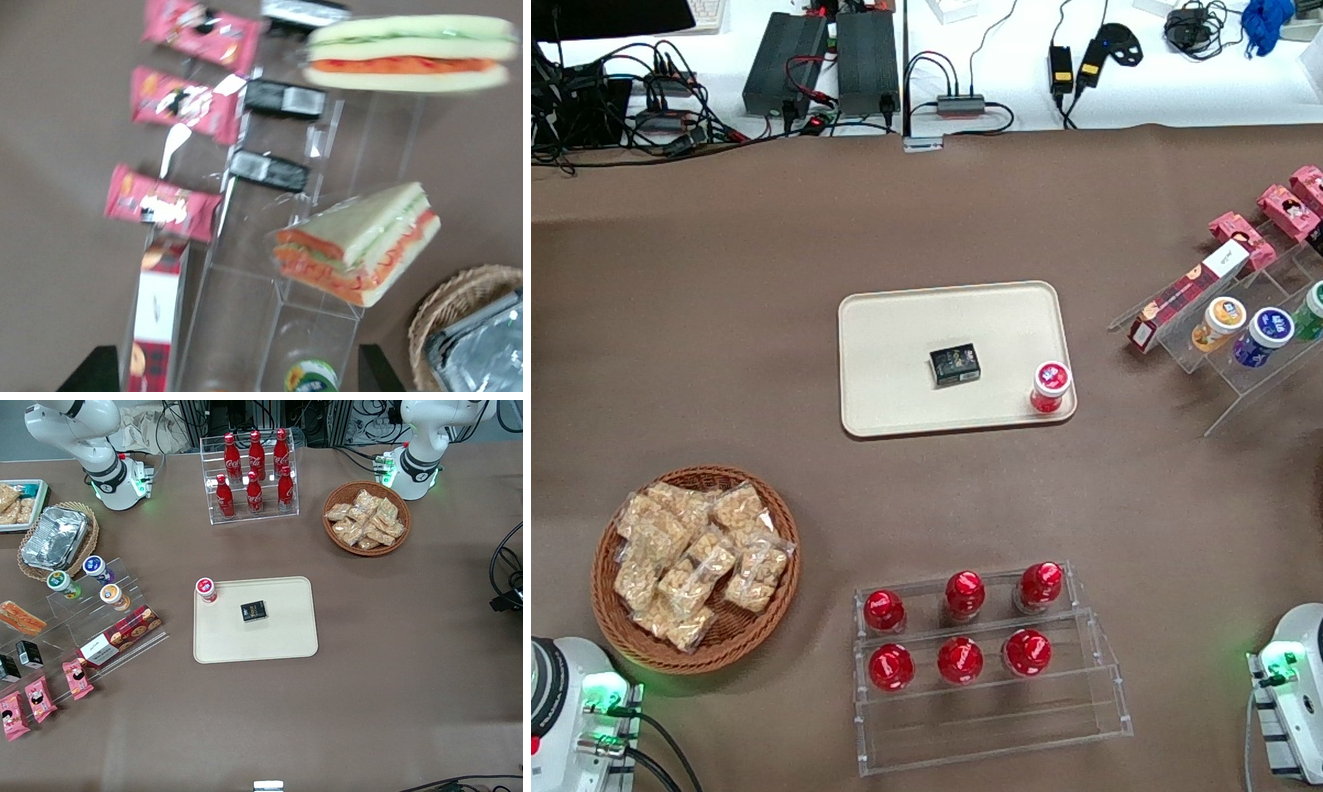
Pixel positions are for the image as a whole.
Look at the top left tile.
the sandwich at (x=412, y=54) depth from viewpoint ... 295 mm
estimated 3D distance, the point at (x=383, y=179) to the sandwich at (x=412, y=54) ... 246 mm
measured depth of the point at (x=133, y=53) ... 502 mm
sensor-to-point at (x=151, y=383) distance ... 431 mm
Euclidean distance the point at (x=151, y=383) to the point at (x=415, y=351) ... 315 mm
